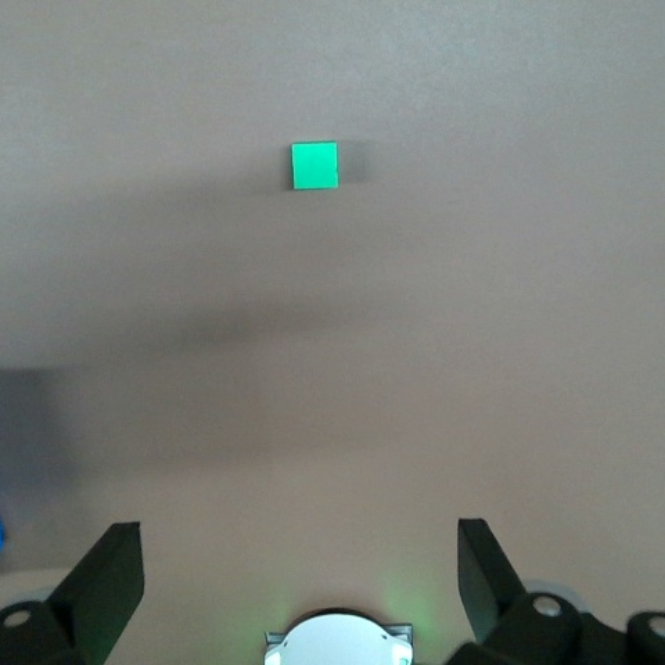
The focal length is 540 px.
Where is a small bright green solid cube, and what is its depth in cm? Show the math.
Location: (315, 160)
Endpoints: (315, 143), (315, 189)
Size in the image = 189 - 143 = 46 px
True size ≈ 3.6 cm
Distance from the camera = focal length · true size / size in the image = 540 · 3.6 / 46 = 42.3 cm
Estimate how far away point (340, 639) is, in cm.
63.4
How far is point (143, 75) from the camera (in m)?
0.432
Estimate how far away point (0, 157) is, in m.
0.459
